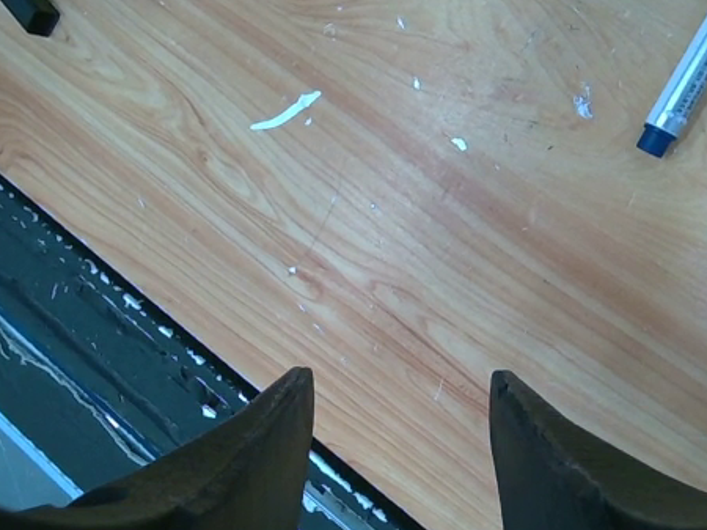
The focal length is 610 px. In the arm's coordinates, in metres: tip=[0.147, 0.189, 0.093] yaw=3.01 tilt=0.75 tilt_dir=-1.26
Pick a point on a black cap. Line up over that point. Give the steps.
Black cap: at (24, 0)
Going straight down, the gripper lands at: (471, 312)
Offset right in the image: about -0.198 m
Offset up in the image: about 0.123 m
Image right, in the arm's axes = (cos(yaw), sin(yaw)) = (cos(3.01), sin(3.01)) = (-0.991, 0.131)
Image up, in the arm's axes = (-sin(yaw), cos(yaw)) = (-0.131, -0.991)
Move = offset right * image right + offset up * image up = -0.198 * (-0.991, 0.131) + 0.123 * (-0.131, -0.991) = (0.180, -0.148) m
New position = tip + move = (0.147, 0.189) + (0.180, -0.148) = (0.327, 0.041) m
Length of the move = sqrt(0.180^2 + (-0.148)^2) = 0.233 m
Lined up already (within 0.02 m)? 0.233 >= 0.02, so no
